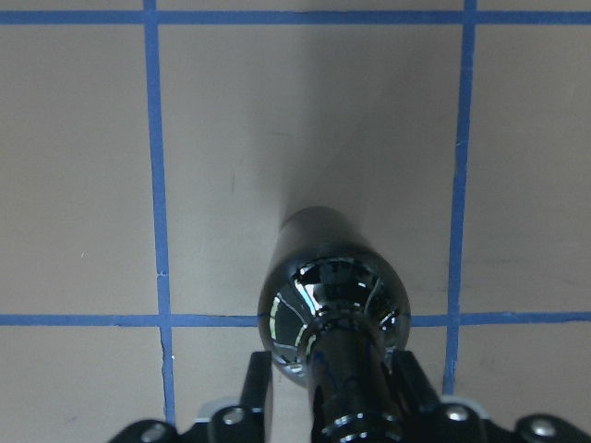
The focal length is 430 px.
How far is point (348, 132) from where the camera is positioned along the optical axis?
0.335 meters

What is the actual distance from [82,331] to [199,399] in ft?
0.376

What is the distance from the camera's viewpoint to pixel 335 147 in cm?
33.7

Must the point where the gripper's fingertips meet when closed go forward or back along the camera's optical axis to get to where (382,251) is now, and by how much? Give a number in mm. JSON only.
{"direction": "forward", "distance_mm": 191}

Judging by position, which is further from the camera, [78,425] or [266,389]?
[78,425]

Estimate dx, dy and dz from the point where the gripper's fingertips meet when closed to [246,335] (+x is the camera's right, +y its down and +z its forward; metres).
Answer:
(-0.057, 0.039, 0.201)

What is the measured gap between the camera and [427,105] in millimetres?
333

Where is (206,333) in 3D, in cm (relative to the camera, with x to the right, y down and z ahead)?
(-7.9, 9.6, 36.1)

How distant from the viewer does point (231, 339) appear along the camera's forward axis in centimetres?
36.2

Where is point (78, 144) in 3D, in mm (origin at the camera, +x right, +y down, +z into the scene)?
(-173, -60, 334)

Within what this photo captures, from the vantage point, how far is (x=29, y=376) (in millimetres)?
365

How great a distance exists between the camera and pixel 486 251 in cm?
35.3

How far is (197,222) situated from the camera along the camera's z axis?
0.346 m

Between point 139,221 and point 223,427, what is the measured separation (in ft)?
0.873

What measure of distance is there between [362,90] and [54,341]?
1.075 ft

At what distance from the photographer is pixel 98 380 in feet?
1.202

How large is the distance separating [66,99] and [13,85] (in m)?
0.042

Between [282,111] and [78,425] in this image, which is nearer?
[282,111]

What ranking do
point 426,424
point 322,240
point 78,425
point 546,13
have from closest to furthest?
point 426,424 < point 322,240 < point 546,13 < point 78,425

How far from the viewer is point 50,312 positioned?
35.6cm

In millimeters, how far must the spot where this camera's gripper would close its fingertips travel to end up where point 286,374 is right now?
36

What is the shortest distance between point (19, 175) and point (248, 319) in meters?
0.216

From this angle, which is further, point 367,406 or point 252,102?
point 252,102

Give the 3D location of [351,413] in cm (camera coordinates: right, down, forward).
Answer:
(1.5, 5.5, 12.2)

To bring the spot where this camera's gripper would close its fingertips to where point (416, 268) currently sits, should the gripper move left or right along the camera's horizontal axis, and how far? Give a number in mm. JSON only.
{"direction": "right", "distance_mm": 85}

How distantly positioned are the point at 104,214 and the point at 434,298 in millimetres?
279

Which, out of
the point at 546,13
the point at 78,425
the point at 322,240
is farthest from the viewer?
the point at 78,425
